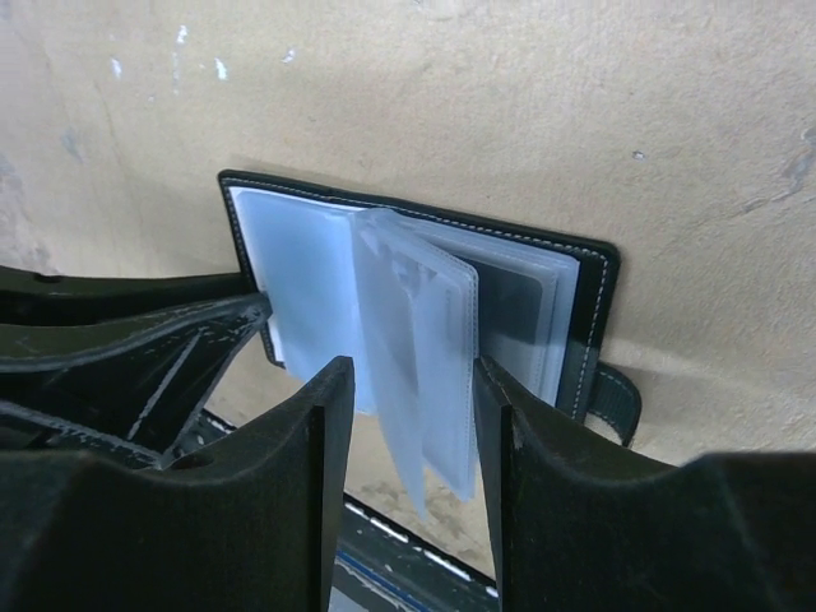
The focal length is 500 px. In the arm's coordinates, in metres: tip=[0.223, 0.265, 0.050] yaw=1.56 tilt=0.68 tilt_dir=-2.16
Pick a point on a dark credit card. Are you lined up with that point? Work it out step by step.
Dark credit card: pixel (517, 318)
Going straight down, the gripper lands at: (432, 348)
Offset right in the picture ≈ 0.020 m
Offset up in the picture ≈ 0.008 m
Picture right, in the arm's axes = (cos(yaw), sin(yaw)) = (cos(1.56), sin(1.56)) = (0.011, 1.000)
Picture up, in the arm's axes = (-sin(yaw), cos(yaw)) = (-1.000, 0.011)
Move = offset right × picture right + offset up × picture up = 0.020 × (0.011, 1.000) + 0.008 × (-1.000, 0.011) = (-0.008, 0.020) m
New position = tip + move = (0.223, 0.265) + (-0.008, 0.020) = (0.215, 0.285) m
Length of the move = √((-0.008)² + 0.020²) = 0.022 m
Lined up (within 0.02 m)? 0.022 ≥ 0.02, so no
